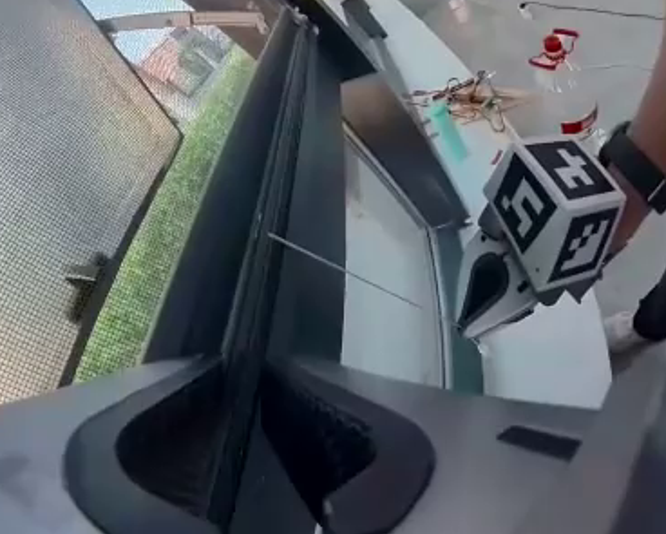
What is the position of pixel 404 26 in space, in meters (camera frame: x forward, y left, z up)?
(1.478, -0.600, 1.546)

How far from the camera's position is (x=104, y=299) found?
323mm

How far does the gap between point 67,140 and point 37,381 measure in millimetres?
381

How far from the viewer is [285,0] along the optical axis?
296 mm

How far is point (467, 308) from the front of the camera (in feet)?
0.96

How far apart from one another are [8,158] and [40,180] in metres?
0.06

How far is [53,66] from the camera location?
209 millimetres

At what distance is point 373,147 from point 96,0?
645 mm

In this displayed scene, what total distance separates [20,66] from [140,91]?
236 millimetres

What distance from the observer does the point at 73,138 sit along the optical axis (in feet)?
0.90

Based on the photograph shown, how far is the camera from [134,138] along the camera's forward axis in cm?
39.4

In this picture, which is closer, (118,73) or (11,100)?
(11,100)

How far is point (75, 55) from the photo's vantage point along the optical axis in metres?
0.24

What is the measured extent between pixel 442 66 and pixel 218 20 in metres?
1.31

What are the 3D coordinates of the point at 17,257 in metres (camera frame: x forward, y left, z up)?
(0.206, 0.403, -0.008)

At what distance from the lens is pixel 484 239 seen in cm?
27.1

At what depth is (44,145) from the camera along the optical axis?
0.23m

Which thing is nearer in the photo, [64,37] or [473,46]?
[64,37]

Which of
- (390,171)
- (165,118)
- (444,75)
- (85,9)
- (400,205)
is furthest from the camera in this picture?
(444,75)

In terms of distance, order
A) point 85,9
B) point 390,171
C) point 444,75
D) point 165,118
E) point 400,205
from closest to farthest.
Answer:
point 85,9 → point 165,118 → point 390,171 → point 400,205 → point 444,75

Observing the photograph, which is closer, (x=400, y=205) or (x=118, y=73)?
(x=118, y=73)

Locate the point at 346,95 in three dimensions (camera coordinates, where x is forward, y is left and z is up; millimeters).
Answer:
(470, -42, 321)

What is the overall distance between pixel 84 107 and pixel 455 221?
0.96m
